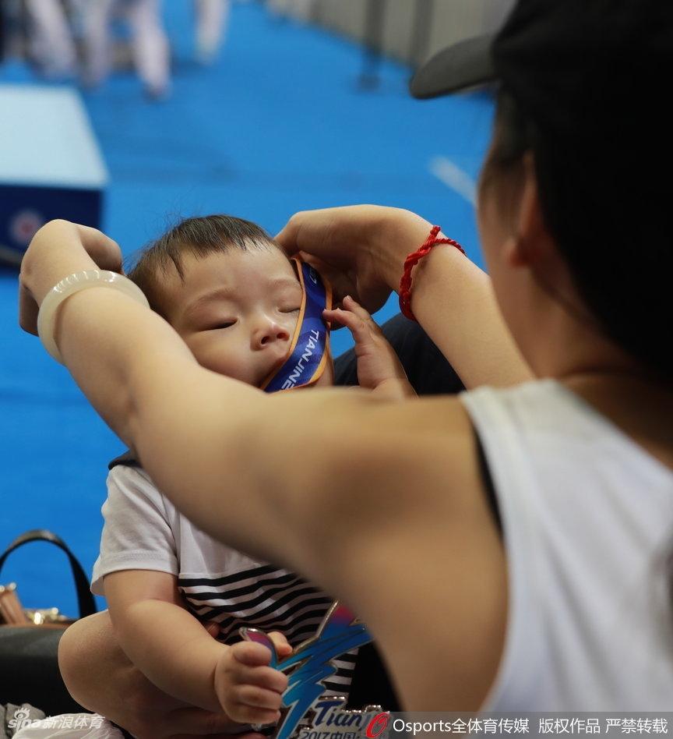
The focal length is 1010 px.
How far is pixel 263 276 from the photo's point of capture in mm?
1181

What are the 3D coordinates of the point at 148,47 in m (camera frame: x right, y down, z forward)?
(-1.31, -2.24, 7.05)

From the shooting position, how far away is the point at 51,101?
4.62 metres

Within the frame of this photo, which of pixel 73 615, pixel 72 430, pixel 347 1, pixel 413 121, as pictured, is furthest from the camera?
pixel 347 1

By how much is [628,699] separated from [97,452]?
7.78 feet

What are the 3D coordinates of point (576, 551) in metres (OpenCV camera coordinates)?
(0.14, 0.10, 0.58)

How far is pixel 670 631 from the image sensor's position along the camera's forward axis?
1.94 feet

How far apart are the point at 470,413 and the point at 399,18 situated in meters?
9.58

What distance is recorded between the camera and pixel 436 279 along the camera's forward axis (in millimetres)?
1214

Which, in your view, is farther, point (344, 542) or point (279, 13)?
point (279, 13)

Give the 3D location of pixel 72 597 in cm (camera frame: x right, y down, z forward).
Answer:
(-59, 51, 228)

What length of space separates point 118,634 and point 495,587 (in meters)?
0.56

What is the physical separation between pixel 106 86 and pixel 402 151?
101 inches

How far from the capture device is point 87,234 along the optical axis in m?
1.04

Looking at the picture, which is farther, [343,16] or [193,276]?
[343,16]

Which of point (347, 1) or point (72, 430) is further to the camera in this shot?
point (347, 1)

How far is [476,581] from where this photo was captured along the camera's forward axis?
597 mm

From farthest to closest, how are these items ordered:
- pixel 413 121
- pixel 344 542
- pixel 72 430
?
pixel 413 121
pixel 72 430
pixel 344 542

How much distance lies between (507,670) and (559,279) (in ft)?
0.79

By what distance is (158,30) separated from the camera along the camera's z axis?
7.26 m

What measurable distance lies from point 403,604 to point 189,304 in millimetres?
600

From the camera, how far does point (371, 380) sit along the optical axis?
3.94ft

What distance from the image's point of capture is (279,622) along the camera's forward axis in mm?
1082
